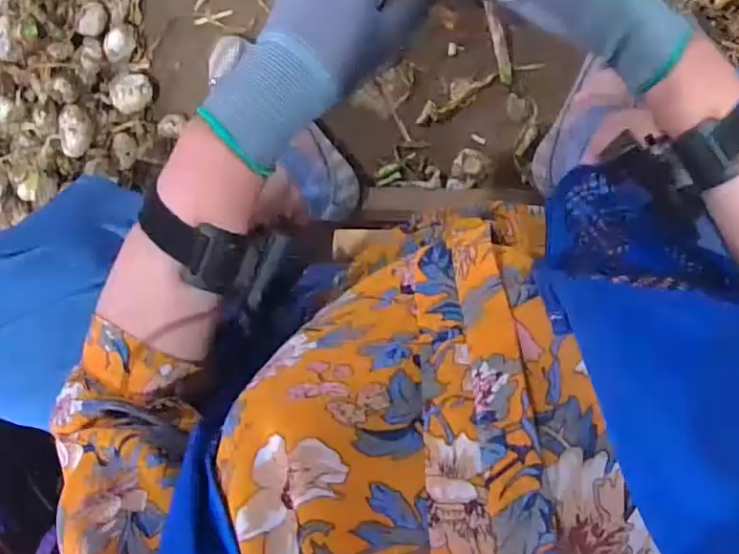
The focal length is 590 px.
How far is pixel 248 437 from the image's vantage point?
0.22m

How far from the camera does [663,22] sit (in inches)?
9.98

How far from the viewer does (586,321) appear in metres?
0.18

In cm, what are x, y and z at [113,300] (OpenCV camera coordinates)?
(-14.9, 1.9, 31.6)

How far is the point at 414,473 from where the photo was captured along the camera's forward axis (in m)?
0.20

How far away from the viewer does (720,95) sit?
257mm

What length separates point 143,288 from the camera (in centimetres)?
31.0

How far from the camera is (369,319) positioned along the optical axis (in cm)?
25.6

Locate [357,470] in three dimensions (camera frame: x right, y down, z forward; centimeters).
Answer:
(-0.8, 6.7, 19.8)

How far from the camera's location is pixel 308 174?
60.9cm

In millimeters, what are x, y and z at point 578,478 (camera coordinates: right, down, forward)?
(64, 69, 180)

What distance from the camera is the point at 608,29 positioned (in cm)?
26.3
